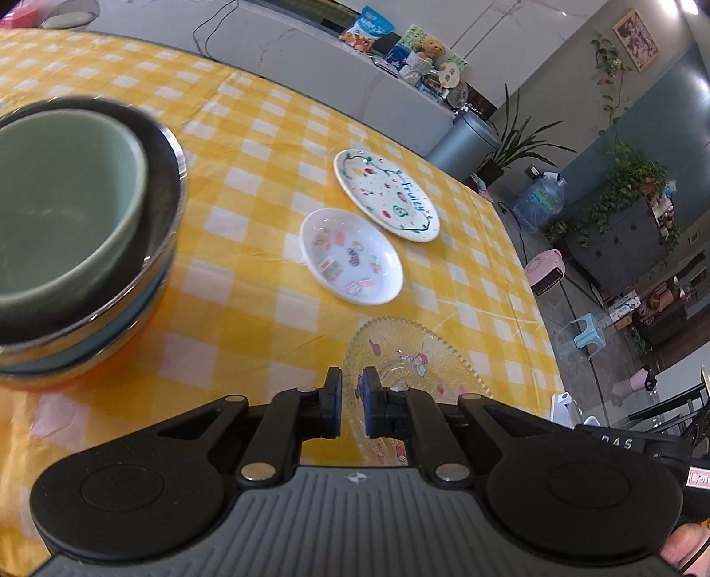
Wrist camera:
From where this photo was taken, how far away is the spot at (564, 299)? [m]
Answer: 1.92m
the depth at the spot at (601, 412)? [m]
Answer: 1.45m
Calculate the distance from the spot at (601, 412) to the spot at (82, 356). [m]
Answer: 2.15m
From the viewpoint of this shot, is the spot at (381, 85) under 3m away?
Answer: yes
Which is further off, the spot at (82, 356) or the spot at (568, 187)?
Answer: the spot at (568, 187)
